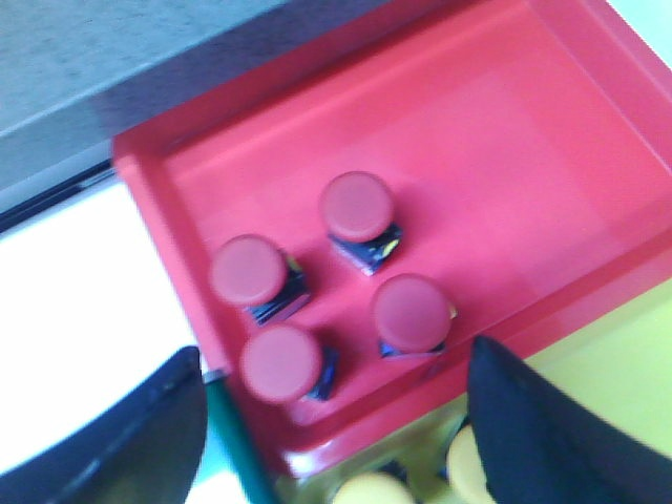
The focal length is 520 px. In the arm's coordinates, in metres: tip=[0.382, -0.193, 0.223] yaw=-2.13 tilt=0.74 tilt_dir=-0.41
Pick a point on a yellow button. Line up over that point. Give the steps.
Yellow button: pixel (370, 487)
Spot straight below the gripper: (388, 416)
Error right in the image ~ -0.007 m
Error up in the image ~ -0.030 m
Image right, in the arm's axes = (cos(yaw), sin(yaw)) = (cos(-2.13), sin(-2.13)) = (-0.531, -0.848)
Image up, in the arm's axes = (-sin(yaw), cos(yaw)) = (0.848, -0.531)
Move = error right * image right + error up * image up = -0.007 * (-0.531, -0.848) + (-0.030) * (0.848, -0.531) = (-0.022, 0.022) m
Goal = tip + move = (0.382, -0.193) + (-0.022, 0.022) = (0.360, -0.171) m
Distance to move = sqrt((-0.022)**2 + 0.022**2) = 0.031 m
Already lined up (within 0.02 m)? 0.031 >= 0.02, so no
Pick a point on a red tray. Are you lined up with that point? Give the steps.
Red tray: pixel (511, 120)
Spot straight below the gripper: (388, 416)
Error right in the image ~ 0.092 m
Error up in the image ~ 0.187 m
Image right, in the arm's axes = (cos(yaw), sin(yaw)) = (cos(-2.13), sin(-2.13)) = (-0.531, -0.848)
Image up, in the arm's axes = (-sin(yaw), cos(yaw)) = (0.848, -0.531)
Move = error right * image right + error up * image up = 0.092 * (-0.531, -0.848) + 0.187 * (0.848, -0.531) = (0.110, -0.177) m
Goal = tip + move = (0.382, -0.193) + (0.110, -0.177) = (0.492, -0.370) m
Distance to move = sqrt(0.110**2 + (-0.177)**2) = 0.208 m
Lined up (within 0.02 m)? 0.208 >= 0.02, so no
